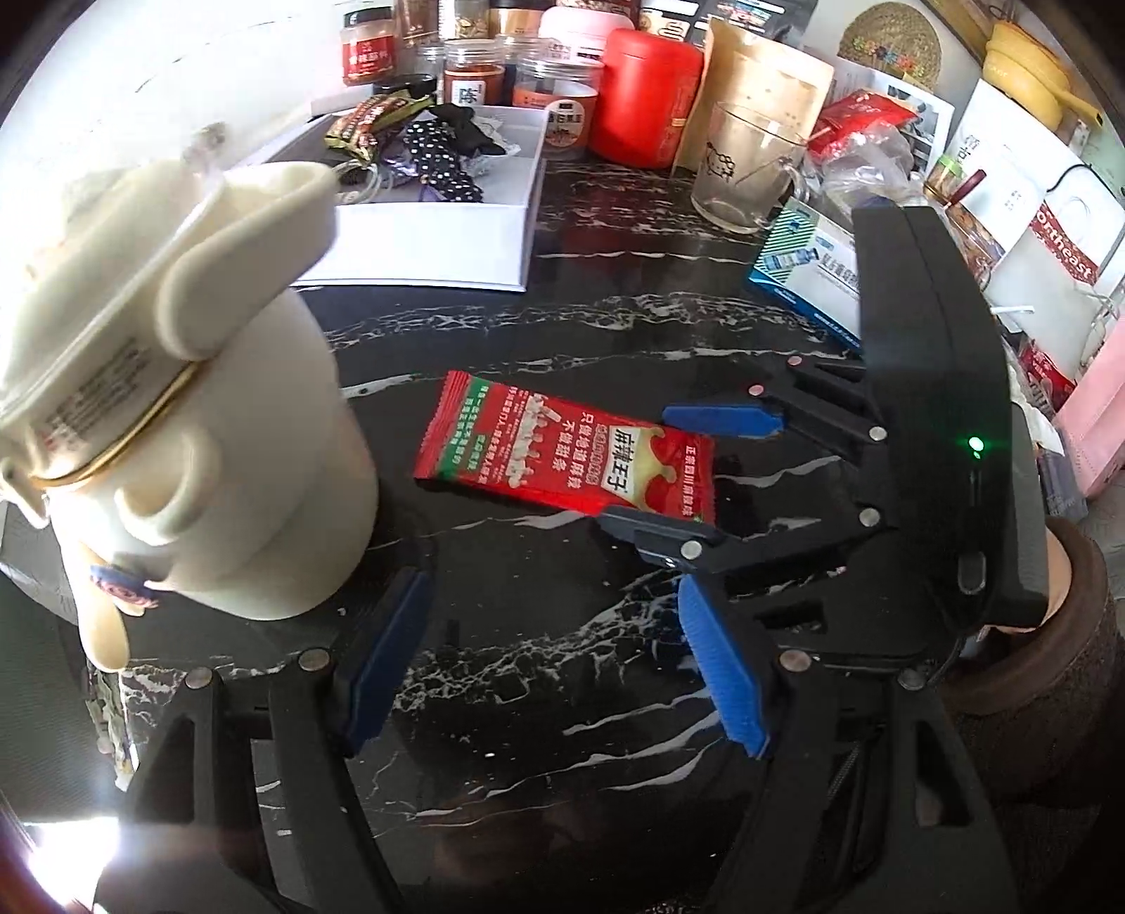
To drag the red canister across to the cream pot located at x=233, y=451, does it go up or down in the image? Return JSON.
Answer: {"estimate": "down"}
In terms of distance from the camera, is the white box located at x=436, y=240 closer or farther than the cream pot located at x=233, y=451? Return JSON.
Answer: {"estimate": "farther"}
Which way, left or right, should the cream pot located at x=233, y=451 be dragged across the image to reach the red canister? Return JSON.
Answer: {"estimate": "right"}
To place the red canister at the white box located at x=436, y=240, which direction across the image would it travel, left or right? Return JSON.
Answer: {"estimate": "left"}
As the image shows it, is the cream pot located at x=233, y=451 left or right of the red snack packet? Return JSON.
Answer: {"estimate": "left"}
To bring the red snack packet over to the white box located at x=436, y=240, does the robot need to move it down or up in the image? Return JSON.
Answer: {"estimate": "up"}
